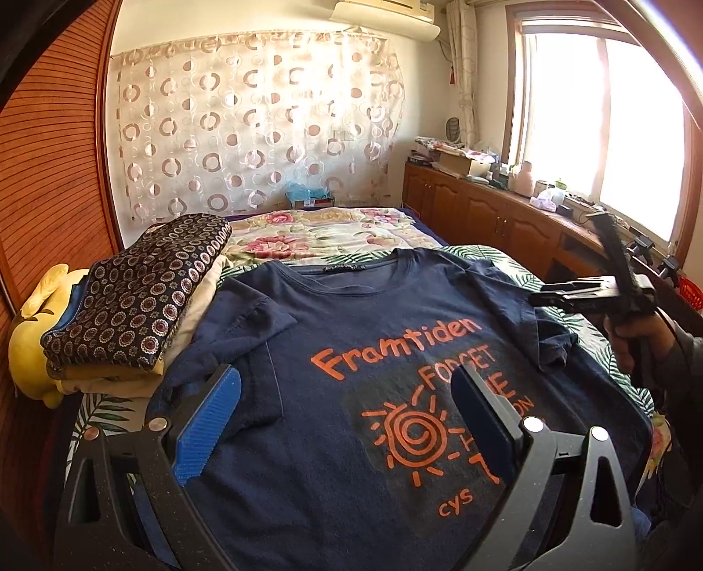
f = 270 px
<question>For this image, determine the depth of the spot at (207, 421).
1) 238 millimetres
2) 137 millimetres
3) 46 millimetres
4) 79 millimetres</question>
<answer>4</answer>
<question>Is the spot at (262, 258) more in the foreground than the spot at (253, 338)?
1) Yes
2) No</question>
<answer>2</answer>
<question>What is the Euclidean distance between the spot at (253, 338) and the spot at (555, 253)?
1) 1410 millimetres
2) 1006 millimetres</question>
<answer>1</answer>
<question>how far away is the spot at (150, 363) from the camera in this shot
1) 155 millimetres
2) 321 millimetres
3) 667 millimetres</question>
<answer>1</answer>
